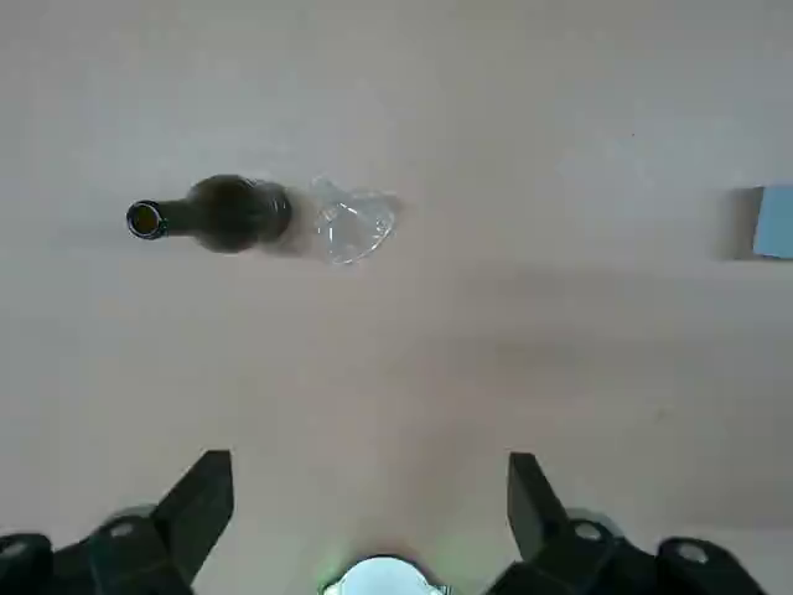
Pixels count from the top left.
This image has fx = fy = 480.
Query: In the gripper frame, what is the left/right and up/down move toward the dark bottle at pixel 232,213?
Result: 165mm left; 99mm up.
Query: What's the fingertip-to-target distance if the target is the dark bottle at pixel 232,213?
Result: 390mm.
